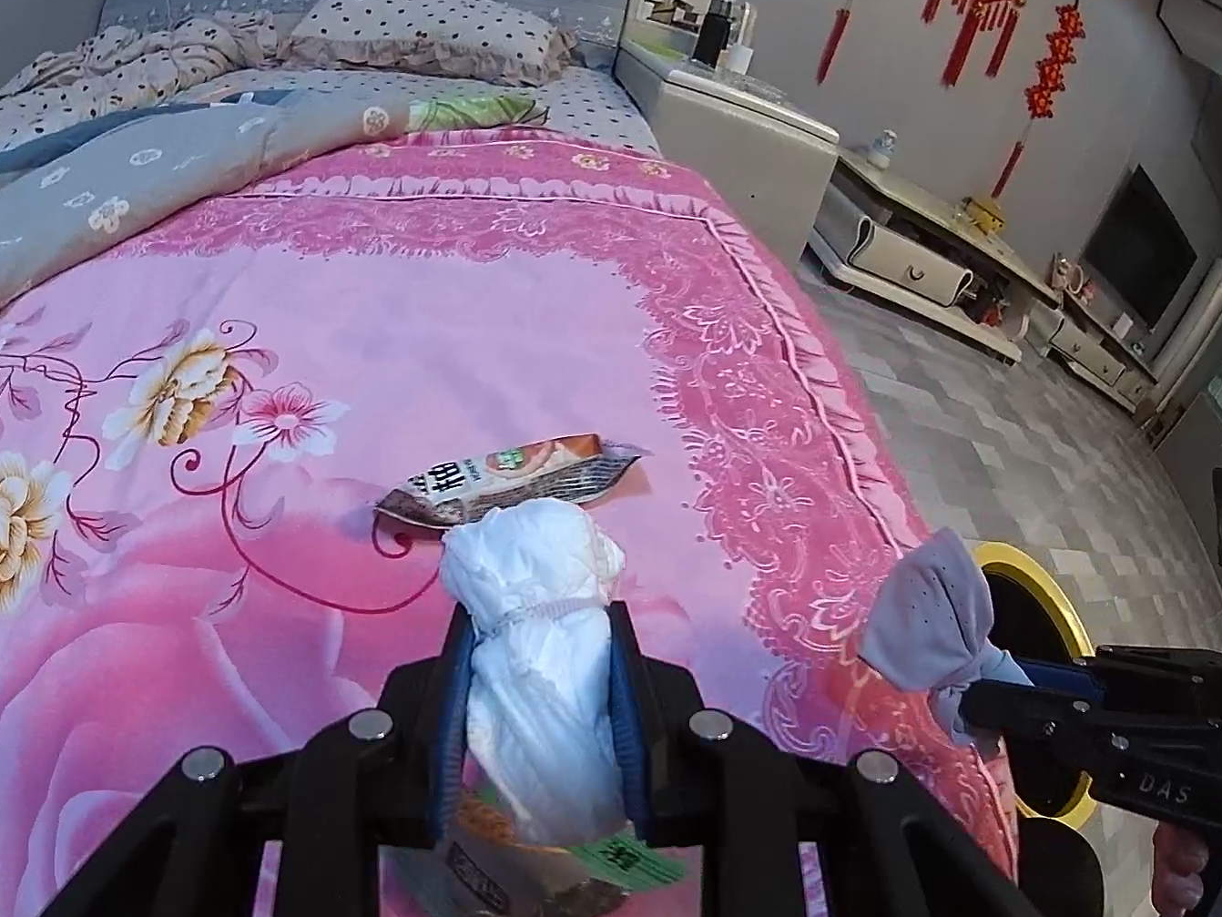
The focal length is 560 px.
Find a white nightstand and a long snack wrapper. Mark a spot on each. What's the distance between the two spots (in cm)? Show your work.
White nightstand: at (732, 123), depth ≈ 98.8 cm
Long snack wrapper: at (504, 483), depth ≈ 24.9 cm
Offset across the image ≈ 88.0 cm
Depth offset = 98.8 - 24.9 = 73.9 cm
Total distance = √(offset across the image² + depth offset²) = √(88.0² + 73.9²) = 114.9 cm
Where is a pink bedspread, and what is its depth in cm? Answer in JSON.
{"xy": [86, 706], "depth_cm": 15.1}
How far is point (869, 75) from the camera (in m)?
1.648
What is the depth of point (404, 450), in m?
0.283
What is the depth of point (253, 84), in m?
0.942
